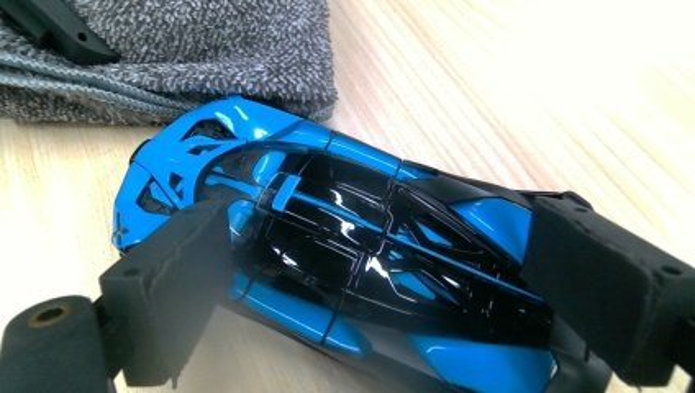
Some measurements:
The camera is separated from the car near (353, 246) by eighty-five millimetres.
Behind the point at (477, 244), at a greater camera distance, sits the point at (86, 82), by thirty-six millimetres.
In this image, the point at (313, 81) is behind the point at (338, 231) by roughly forty-five millimetres.
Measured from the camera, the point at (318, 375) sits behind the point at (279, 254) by twenty-two millimetres.
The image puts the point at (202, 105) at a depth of one hundred twenty-two millimetres.
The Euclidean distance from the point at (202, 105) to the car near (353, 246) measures seventy-six millimetres.
